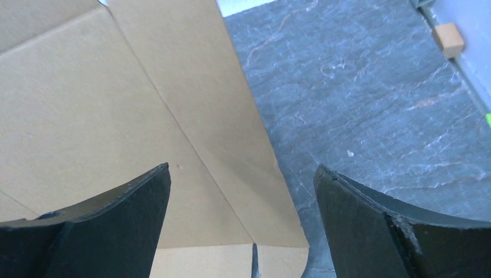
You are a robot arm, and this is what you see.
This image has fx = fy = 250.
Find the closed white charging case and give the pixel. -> no closed white charging case in view
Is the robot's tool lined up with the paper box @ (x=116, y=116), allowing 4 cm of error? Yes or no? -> no
